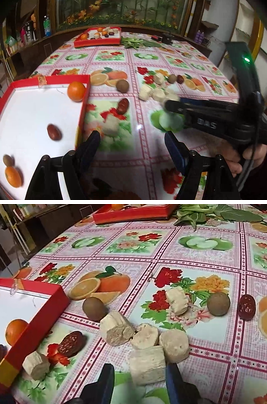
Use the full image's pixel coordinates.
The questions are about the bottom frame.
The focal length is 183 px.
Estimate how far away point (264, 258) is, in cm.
20.4
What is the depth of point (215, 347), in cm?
14.6
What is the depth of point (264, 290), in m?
0.17
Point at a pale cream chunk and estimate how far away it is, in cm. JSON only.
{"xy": [147, 366], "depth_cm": 12.4}
